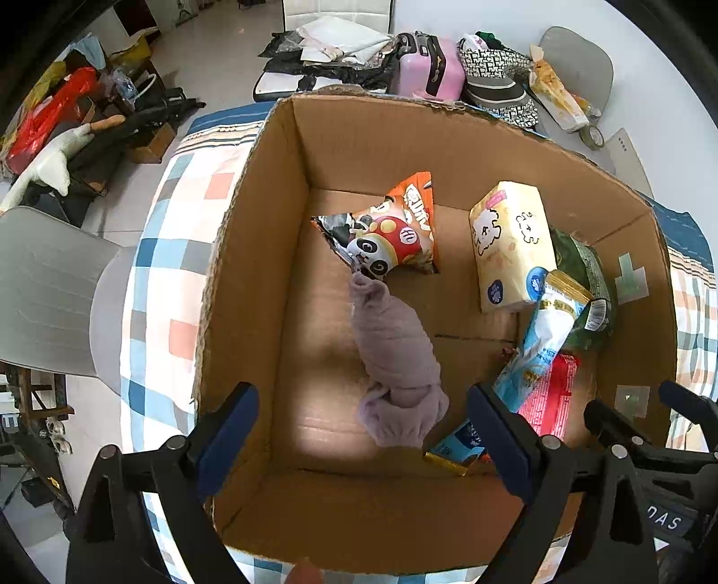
Q: I need to know which is nearer the camera, the orange panda snack bag near column 391, row 232 or the cardboard box near column 252, row 250.
A: The cardboard box.
Q: Compare the blue-white pouch near column 544, row 341 with the red packet near column 553, row 395: which one is closer to the camera?
A: The blue-white pouch.
Q: What's the camera's distance to the green bag near column 584, row 279? No need to be exact.
A: 182 mm.
Q: Need depth of the purple rolled cloth near column 395, row 359 from the camera. No need to be exact.
A: 162 mm.
Q: What is the distance between the camera and point column 516, row 230? No need to be exact.
A: 163 mm.
